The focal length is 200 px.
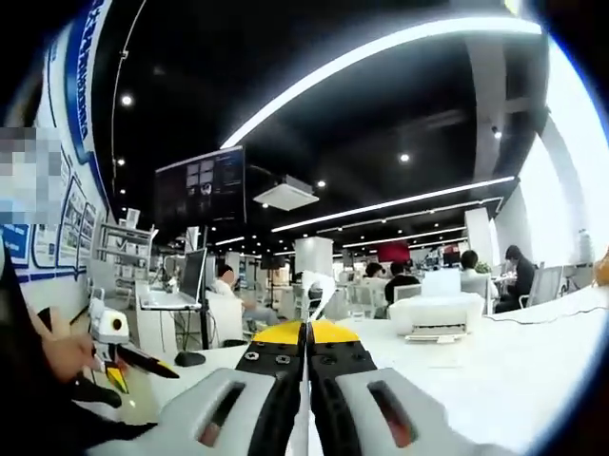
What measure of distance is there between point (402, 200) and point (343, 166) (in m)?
1.587

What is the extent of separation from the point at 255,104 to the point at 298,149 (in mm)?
1040

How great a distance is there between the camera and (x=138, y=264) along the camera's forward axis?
355.3 cm

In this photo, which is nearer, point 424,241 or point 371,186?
point 371,186

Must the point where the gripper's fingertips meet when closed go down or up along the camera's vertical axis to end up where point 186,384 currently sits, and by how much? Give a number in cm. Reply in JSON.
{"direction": "down", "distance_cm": 30.2}

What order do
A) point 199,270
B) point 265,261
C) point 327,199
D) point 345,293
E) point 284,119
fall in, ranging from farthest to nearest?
point 265,261
point 327,199
point 345,293
point 284,119
point 199,270

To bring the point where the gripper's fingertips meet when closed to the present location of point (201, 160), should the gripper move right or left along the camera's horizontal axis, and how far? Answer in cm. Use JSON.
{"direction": "left", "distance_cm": 51.2}

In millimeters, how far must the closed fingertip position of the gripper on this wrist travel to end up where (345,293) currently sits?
3679

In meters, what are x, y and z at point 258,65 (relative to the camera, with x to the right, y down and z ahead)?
(-0.490, -1.756, 1.532)

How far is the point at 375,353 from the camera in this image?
565 millimetres

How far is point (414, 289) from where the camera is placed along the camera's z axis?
1905mm

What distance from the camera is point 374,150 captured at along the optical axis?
2.835 metres

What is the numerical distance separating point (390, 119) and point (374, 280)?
2294 millimetres

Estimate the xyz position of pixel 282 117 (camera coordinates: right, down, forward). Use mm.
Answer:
(-293, -1478, 2293)

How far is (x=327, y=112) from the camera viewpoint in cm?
221.3

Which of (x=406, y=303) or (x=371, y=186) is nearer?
(x=406, y=303)

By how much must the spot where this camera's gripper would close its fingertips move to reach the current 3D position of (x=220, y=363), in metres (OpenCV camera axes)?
(-0.263, 0.340, 0.336)

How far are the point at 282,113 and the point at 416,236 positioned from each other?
470.7 cm

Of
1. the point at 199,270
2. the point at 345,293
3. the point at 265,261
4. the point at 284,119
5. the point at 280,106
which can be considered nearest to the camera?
the point at 199,270

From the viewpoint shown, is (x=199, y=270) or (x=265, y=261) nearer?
(x=199, y=270)

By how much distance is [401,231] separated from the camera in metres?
5.272

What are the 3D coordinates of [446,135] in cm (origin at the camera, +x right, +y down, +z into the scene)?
(211.6, -143.0, 217.9)

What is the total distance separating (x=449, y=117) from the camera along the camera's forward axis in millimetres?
1851

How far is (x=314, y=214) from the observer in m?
5.097

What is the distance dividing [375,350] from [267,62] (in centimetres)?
246.5

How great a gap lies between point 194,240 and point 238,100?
2.586 metres

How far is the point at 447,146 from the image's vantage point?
239.7 cm
